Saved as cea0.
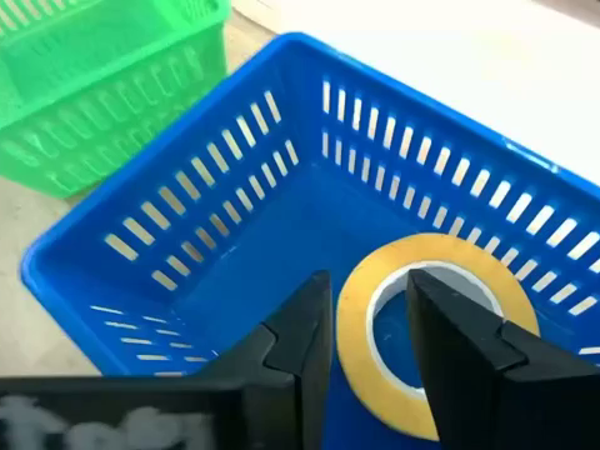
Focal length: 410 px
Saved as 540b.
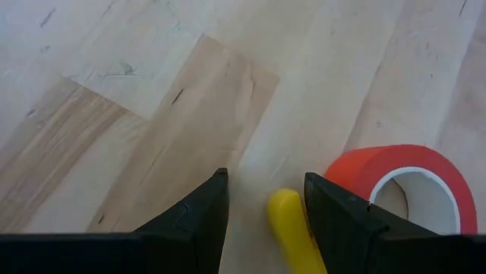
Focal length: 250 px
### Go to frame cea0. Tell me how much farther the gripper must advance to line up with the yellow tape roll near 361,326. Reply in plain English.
The approach depth from the fingertips to the yellow tape roll near 361,326 is about 1.3cm.

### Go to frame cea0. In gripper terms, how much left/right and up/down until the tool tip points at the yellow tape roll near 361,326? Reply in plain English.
To aim the arm at the yellow tape roll near 361,326, jog it 0.3cm left and 1.9cm down.

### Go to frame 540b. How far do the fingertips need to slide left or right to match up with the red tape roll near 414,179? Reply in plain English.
In the left-right direction, the red tape roll near 414,179 is displaced from the claw by 7.8cm right.

